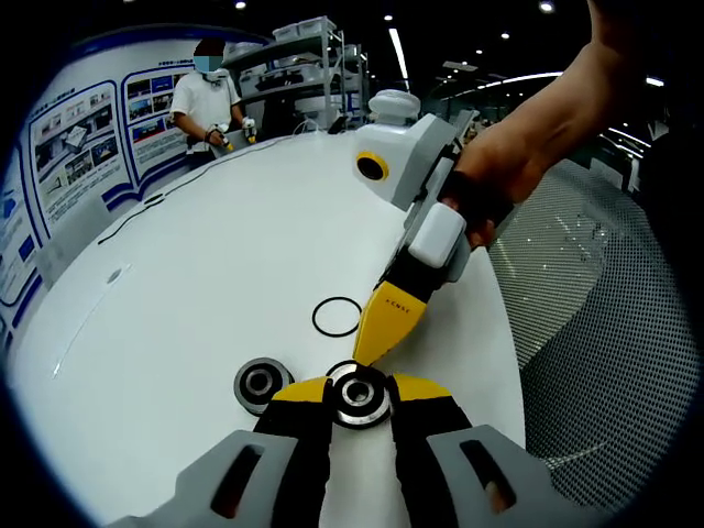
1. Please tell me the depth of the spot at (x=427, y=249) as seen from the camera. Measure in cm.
11.3 centimeters.
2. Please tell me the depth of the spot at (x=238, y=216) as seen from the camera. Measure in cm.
37.2 centimeters.
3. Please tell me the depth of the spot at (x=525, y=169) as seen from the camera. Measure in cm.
13.6 centimeters.
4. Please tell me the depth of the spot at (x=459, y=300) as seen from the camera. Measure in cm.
20.6 centimeters.
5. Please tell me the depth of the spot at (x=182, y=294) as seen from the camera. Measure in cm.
22.3 centimeters.
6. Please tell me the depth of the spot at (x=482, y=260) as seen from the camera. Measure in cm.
25.1 centimeters.
